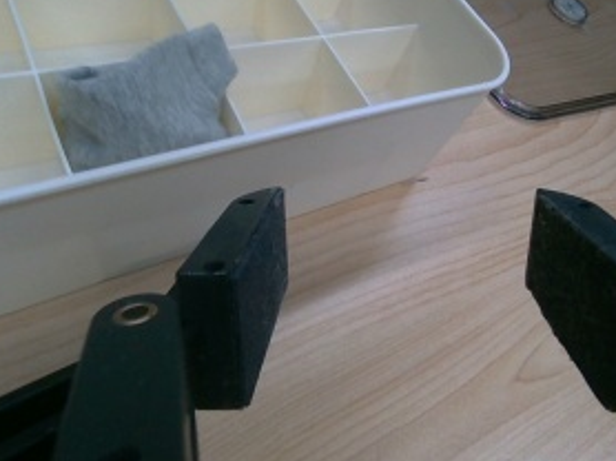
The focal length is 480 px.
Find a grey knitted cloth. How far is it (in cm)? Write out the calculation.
Position in the image: (140, 103)
Endpoints: (60, 129), (234, 75)
Span in the image = sqrt((234 - 60)^2 + (129 - 75)^2) = 182 px
Real span ≈ 5.9 cm
Depth = focal length * real span / span in the image = 480 * 5.9 / 182 = 15.6 cm
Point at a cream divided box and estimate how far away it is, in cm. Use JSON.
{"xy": [371, 58], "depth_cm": 24.7}
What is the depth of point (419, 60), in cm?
24.9
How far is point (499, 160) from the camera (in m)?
0.288
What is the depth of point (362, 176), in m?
0.210
